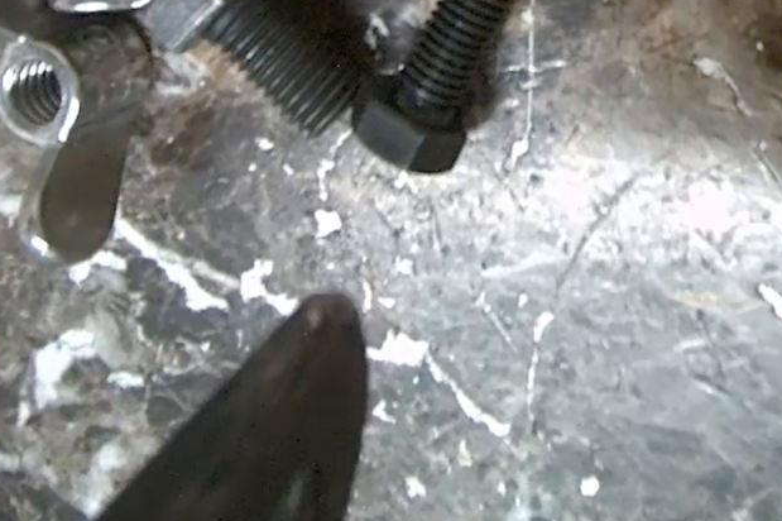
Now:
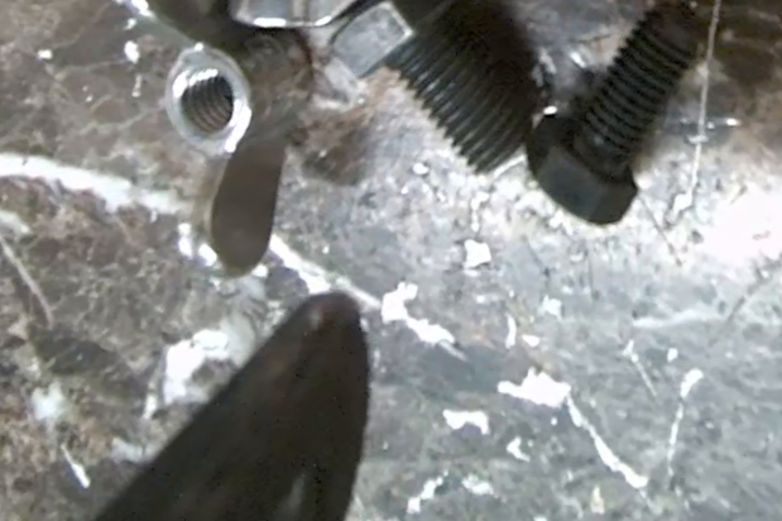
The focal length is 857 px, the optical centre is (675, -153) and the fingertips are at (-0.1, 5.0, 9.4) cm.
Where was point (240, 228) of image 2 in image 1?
[73, 217]
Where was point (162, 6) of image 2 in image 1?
out of view
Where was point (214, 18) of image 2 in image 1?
[41, 12]
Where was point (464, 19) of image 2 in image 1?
out of view
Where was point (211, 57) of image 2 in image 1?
[36, 50]
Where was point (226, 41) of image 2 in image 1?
[54, 33]
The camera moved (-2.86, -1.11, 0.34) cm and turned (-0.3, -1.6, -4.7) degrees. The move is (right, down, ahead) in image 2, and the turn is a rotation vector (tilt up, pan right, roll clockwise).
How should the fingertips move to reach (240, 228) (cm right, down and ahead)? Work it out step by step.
Match in image 1: (73, 217)
Lens distortion: small
Without the rotation = (73, 217) rotated by (0.3, 1.6, 4.7) degrees = (82, 156)
Disparity in x = 82 - 240 = -158 px
Pixels from centre = 82 - 675 = -593 px
Depth = (focal length · move right - pixels from centre · move ahead) / disparity = (857 · (-2.86) - (-593) · 0.34) / (-158) = (-2451.02 - (-201.62)) / (-158) = -2249.4 / (-158) = 14.2 cm
Right of the camera ≈ -7.2 cm
Down from the camera ≈ 5.9 cm
Offset = (right, down, depth) - fingertips = (-7.2, 5.9, 14.2) - (-0.1, 5.0, 9.4) = (-7.1, 0.9, 4.8) cm
Between the fingers? no
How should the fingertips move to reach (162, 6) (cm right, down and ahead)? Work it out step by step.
Match in image 1: out of view, so can't triangulate
Depth ≈ 14.2 cm
Right of the camera = (x - centre x) · depth / focal length = (162 - 675) · 14.2 / 857 = -8.5 cm
Down from the camera = (y - centre y) · depth / focal length = (6 - (-153)) · 14.2 / 857 = 2.6 cm
Offset = (right, down, depth) - fingertips = (-8.5, 2.6, 14.2) - (-0.1, 5.0, 9.4) = (-8.4, -2.4, 4.8) cm
Between the fingers? no
